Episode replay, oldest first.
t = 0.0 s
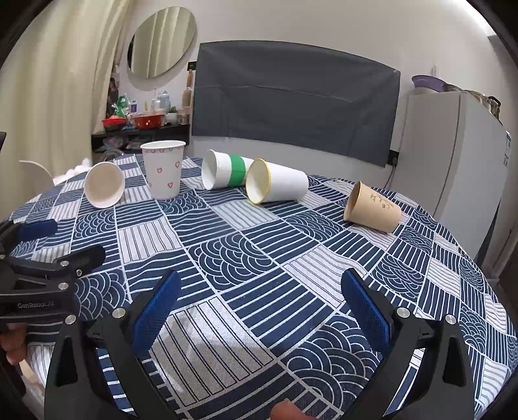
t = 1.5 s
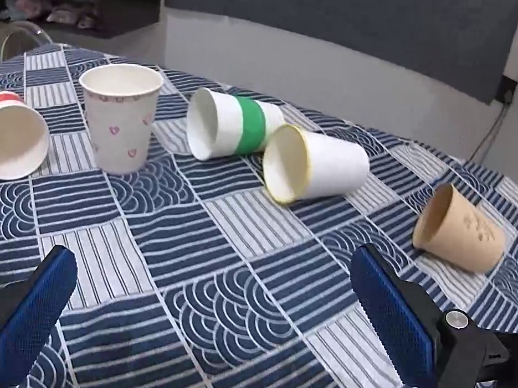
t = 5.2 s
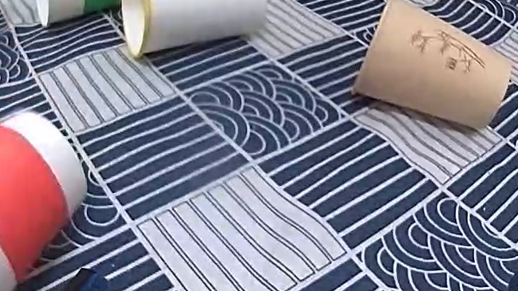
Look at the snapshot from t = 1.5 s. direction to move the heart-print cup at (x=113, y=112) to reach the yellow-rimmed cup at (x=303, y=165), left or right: right
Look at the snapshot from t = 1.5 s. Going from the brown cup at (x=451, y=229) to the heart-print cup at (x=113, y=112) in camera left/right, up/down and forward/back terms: 29.2 cm left, 10.1 cm up and 3.6 cm forward.
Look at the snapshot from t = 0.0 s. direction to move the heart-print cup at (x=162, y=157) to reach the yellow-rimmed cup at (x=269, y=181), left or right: right
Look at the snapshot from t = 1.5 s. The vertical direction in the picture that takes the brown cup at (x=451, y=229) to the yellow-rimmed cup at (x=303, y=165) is up.
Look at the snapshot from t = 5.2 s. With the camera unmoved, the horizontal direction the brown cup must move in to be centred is left.
